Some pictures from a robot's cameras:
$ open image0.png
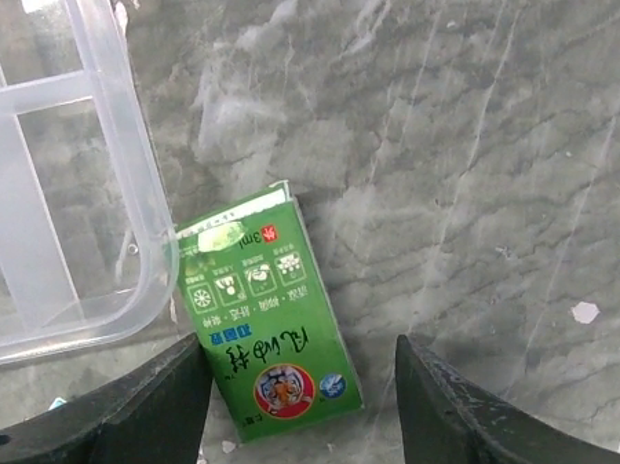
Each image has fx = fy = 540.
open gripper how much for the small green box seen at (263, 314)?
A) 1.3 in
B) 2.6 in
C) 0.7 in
A)

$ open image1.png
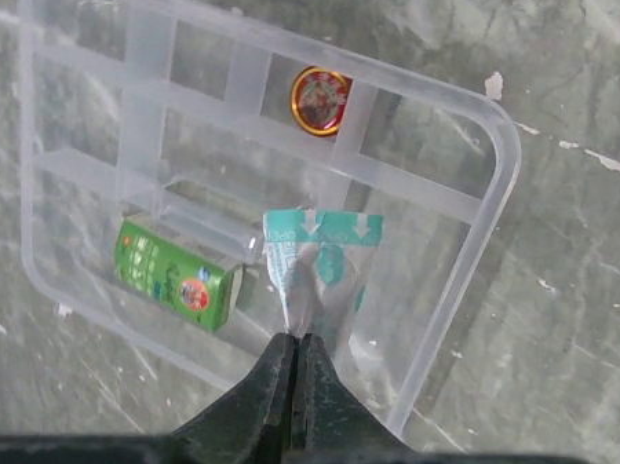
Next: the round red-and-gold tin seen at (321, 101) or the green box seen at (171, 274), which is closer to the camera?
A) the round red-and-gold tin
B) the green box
A)

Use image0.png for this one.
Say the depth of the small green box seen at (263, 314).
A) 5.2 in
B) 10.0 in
A)

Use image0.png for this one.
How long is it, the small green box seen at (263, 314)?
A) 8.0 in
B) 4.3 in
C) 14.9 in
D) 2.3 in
D)

